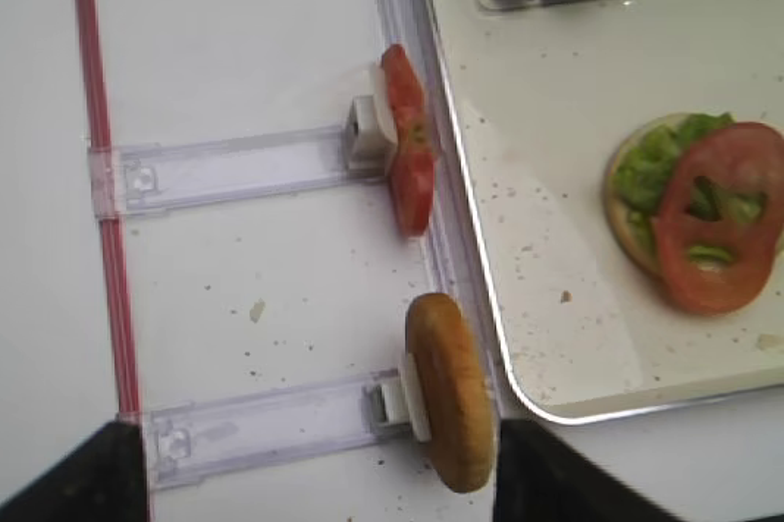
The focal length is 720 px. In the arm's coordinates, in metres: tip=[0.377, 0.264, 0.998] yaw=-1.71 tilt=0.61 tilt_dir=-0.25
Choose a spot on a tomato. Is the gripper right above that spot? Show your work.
Tomato: at (740, 157)
Spot straight below the gripper: (277, 472)
Gap right in the picture ≈ 0.220 m
Gap up in the picture ≈ 0.146 m
Picture right, in the arm's axes = (cos(yaw), sin(yaw)) = (cos(-1.71), sin(-1.71)) = (-0.139, -0.990)
Picture up, in the arm's axes = (-sin(yaw), cos(yaw)) = (0.990, -0.139)
Move = gap right × picture right + gap up × picture up = 0.220 × (-0.139, -0.990) + 0.146 × (0.990, -0.139) = (0.114, -0.238) m
Goal = tip + move = (0.377, 0.264) + (0.114, -0.238) = (0.491, 0.026) m
Length of the move = √(0.114² + (-0.238)²) = 0.264 m
Lined up (within 0.02 m)? 0.264 ≥ 0.02, so no
